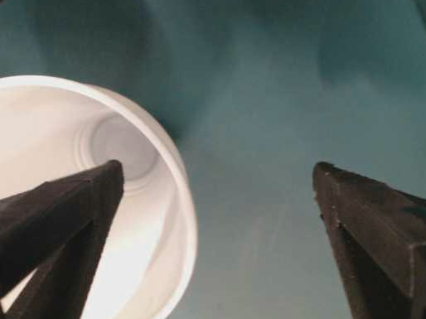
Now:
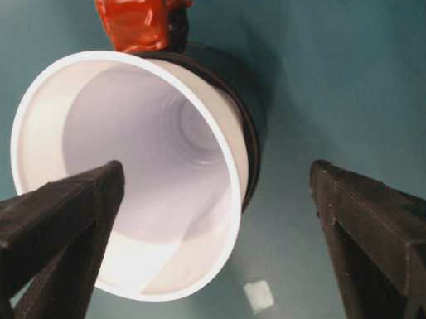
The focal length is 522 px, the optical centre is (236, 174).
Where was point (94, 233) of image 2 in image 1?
on the gripper
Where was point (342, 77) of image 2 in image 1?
out of view
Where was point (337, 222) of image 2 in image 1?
on the gripper
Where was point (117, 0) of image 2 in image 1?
out of view
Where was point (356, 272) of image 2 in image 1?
on the gripper
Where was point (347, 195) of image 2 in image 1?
on the gripper
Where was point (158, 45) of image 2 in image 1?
out of view
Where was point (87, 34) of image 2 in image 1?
out of view
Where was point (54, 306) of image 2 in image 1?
on the gripper
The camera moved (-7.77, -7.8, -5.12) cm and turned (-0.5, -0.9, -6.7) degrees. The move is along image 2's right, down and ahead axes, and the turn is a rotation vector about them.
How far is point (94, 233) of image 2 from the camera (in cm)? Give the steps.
Match in image 1: it moves with the camera, so can't triangulate
Depth by eye ≈ 10.8 cm
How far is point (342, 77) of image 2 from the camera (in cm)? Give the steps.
Match in image 1: out of view, so can't triangulate
Depth by eye ≈ 23.2 cm
